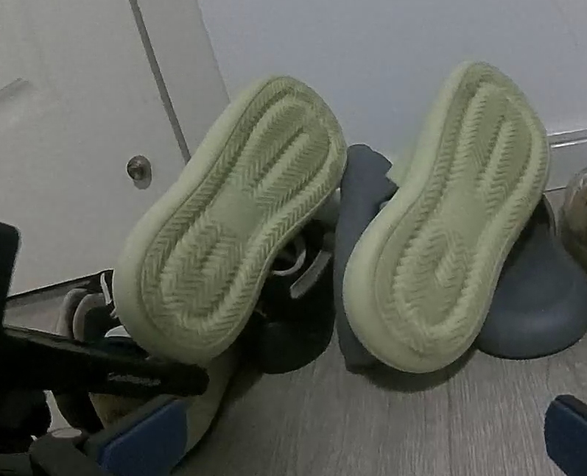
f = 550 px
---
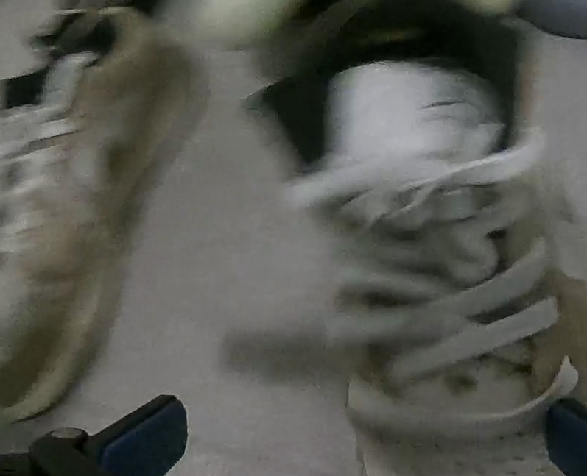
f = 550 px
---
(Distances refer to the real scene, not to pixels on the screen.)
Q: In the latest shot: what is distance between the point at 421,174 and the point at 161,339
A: around 187 mm
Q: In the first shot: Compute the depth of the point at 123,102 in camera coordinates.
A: around 637 mm
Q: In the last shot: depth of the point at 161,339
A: around 277 mm
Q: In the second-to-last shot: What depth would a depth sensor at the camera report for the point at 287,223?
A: around 426 mm
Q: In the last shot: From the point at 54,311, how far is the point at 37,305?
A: around 10 mm
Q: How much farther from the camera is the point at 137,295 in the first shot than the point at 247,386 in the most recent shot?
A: 99 mm
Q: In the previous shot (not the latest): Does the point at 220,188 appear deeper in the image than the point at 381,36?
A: no
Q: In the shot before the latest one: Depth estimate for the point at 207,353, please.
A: around 365 mm
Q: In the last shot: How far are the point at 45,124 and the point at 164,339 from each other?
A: around 129 mm
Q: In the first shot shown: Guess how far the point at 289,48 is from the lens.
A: around 589 mm
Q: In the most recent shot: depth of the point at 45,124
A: around 275 mm
